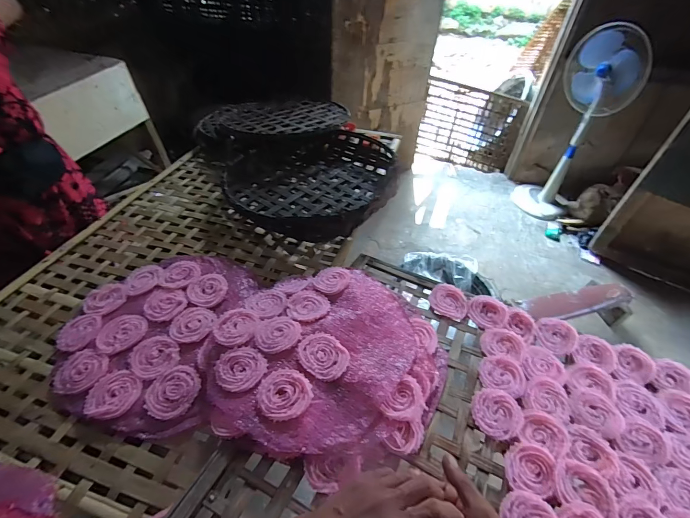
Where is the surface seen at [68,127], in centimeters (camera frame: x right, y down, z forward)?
(-97.0, -46.2, 119.7)

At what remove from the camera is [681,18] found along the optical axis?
67.33 inches

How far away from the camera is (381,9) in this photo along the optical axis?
1661 mm

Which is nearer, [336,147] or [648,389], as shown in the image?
[648,389]

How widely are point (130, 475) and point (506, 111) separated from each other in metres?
2.563

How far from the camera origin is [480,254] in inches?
77.76

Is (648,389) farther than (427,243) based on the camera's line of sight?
No

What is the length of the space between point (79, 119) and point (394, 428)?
148.0 centimetres

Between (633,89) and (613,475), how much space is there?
1813 millimetres

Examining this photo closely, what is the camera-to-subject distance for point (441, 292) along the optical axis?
67.5 cm

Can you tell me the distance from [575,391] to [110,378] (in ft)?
2.432

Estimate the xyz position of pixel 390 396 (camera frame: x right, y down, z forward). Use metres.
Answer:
(0.068, 0.206, 0.507)

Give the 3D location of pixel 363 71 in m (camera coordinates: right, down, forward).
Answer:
(0.100, -1.002, 1.825)

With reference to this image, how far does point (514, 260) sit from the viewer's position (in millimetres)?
1922

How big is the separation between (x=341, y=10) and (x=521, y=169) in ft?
4.973

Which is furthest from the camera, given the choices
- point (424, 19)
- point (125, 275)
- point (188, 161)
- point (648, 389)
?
point (424, 19)

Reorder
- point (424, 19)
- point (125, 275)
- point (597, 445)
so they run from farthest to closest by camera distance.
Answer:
point (424, 19) > point (125, 275) > point (597, 445)

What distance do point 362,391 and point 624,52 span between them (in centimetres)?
193.5

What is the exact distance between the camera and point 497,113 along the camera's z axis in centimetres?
226.8

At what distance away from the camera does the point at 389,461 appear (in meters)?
0.472

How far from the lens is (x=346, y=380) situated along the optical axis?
1.702 ft

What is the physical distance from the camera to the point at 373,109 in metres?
2.007

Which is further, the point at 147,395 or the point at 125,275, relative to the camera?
the point at 125,275
